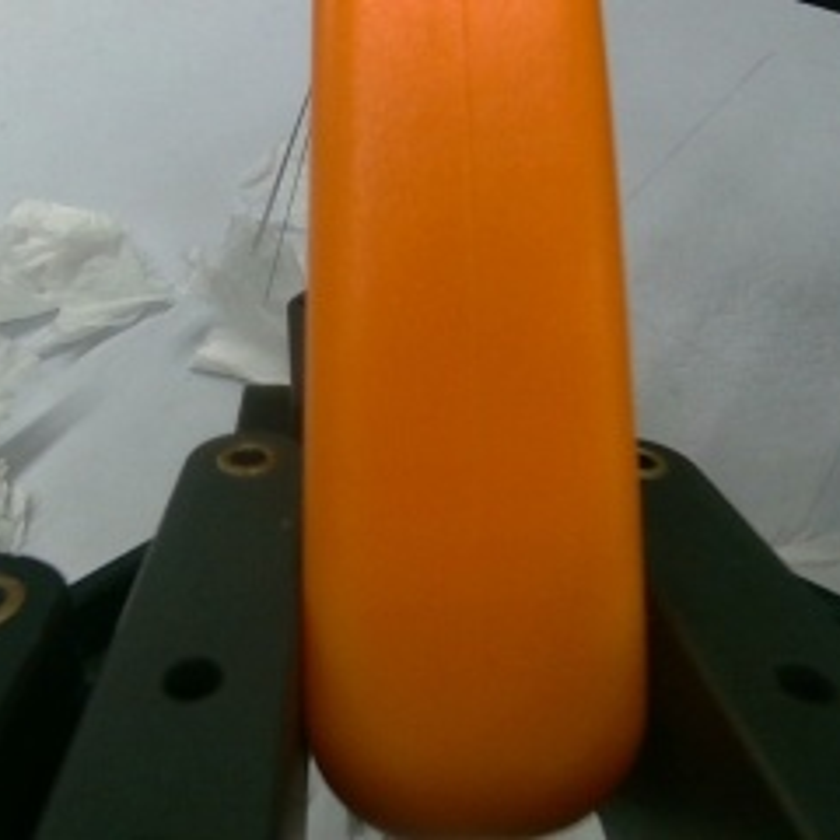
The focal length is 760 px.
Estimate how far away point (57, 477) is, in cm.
18.8
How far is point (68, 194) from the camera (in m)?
0.257
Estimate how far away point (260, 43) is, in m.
0.323
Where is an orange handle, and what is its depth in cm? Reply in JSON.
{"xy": [474, 502], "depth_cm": 6.2}
